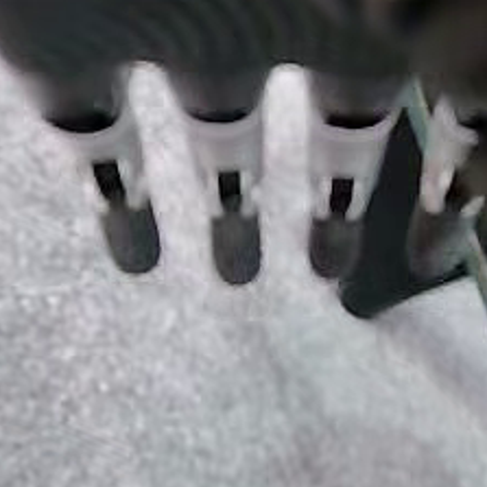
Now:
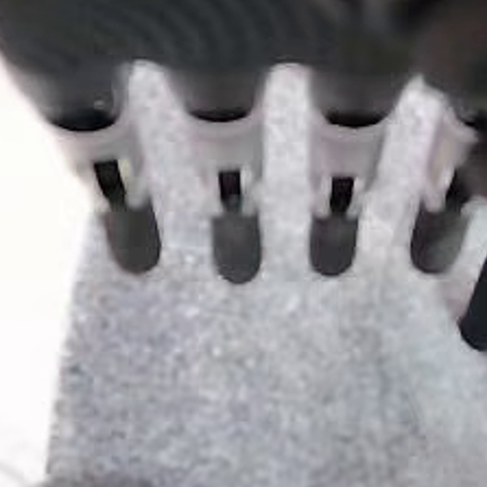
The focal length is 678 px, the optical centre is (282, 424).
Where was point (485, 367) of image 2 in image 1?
[375, 334]
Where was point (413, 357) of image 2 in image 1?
[302, 340]
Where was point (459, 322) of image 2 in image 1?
[341, 294]
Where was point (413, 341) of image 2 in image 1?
[298, 325]
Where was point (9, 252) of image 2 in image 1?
out of view
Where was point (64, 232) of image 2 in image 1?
out of view
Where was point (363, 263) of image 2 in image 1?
hidden
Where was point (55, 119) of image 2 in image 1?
on the gripper
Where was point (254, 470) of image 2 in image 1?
out of view
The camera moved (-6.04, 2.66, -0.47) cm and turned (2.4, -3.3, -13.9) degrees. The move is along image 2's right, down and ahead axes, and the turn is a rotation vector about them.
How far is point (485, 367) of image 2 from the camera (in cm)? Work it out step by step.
Match in image 1: (375, 334)
Lens distortion: small
With the camera's turn undone = (375, 334) rotated by (-2.4, 3.3, 13.9) degrees = (430, 392)
Disparity in x = 430 - 485 = -55 px
Pixels from centre = 430 - 282 = 148 px
Depth = (focal length × move right - pixels from centre × move ahead) / disparity = (678 × (-6.04) - 148 × (-0.47)) / (-55) = (-4095.12 - (-69.56)) / (-55) = -4025.56 / (-55) = 73.2 cm
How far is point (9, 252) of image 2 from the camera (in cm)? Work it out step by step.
Match in image 1: out of view, so can't triangulate
Depth ≈ 64.4 cm
